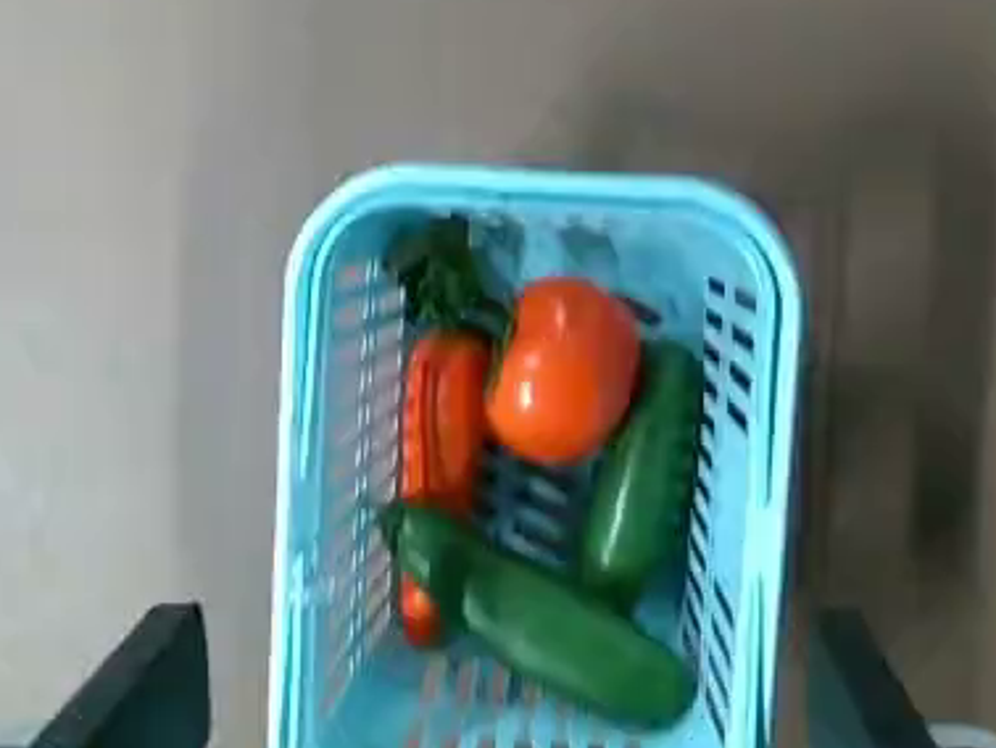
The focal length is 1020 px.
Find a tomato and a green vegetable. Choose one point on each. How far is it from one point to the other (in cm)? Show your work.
Tomato: pixel (559, 372), depth ~ 46.5 cm
Green vegetable: pixel (573, 633), depth ~ 47.4 cm
Gap in the image plane ~ 12.3 cm
Depth gap = 47.4 - 46.5 = 0.9 cm
Distance = sqrt(gap in the image plane**2 + depth gap**2) = sqrt(12.3**2 + 0.9**2) = 12.3 cm
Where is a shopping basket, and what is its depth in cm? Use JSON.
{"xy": [338, 678], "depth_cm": 45.0}
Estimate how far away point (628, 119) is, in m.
0.535
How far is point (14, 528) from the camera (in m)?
0.558
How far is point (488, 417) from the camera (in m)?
0.481
